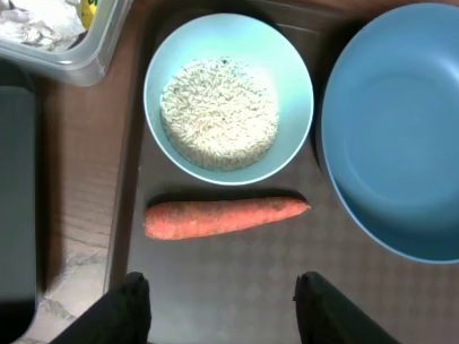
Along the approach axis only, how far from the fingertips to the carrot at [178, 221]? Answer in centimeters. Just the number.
14.8

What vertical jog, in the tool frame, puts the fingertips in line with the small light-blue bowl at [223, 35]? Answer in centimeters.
up: 3.6

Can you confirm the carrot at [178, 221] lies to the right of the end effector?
No

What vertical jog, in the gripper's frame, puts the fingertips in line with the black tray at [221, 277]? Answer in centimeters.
down: 14.2

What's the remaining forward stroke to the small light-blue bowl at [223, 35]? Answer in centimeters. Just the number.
21.8

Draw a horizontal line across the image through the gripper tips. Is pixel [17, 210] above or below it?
Above

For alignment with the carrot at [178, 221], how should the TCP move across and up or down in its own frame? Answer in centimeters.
left: 3.0; down: 8.3

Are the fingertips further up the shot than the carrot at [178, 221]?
No

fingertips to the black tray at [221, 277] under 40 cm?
Yes

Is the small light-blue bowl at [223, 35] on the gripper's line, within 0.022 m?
No

